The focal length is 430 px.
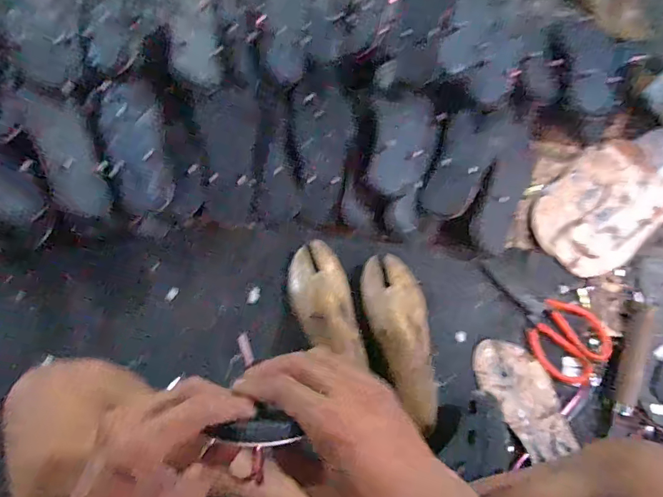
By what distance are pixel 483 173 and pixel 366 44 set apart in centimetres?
27.6

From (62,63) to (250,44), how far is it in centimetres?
28.2

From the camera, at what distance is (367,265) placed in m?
0.632

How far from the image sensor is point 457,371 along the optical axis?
60.0 centimetres

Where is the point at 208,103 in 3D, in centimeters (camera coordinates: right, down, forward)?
(-18.5, -21.9, 64.9)

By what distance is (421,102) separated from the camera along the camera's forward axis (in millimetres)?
670

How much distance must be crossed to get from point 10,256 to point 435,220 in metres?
0.629

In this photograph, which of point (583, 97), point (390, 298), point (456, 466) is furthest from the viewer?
point (583, 97)

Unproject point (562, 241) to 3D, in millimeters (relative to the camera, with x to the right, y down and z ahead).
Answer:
(353, -11, 658)

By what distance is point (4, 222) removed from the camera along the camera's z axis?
628 millimetres

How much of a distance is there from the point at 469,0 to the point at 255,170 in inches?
16.77

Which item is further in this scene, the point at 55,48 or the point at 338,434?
the point at 55,48

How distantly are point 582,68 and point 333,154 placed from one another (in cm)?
44.4

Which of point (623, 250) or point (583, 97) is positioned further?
point (583, 97)

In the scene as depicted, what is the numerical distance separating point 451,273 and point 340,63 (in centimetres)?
37.4

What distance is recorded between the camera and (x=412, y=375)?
0.523m

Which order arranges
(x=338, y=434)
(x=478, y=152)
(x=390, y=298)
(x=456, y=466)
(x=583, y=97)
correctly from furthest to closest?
(x=583, y=97), (x=478, y=152), (x=390, y=298), (x=456, y=466), (x=338, y=434)

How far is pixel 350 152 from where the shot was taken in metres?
0.671

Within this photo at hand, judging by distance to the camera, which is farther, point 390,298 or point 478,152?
point 478,152

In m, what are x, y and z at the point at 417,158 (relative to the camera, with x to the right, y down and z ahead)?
(0.132, -0.137, 0.661)

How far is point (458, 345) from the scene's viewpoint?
0.609 metres

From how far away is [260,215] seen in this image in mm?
679

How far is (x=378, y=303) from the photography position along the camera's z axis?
0.595m
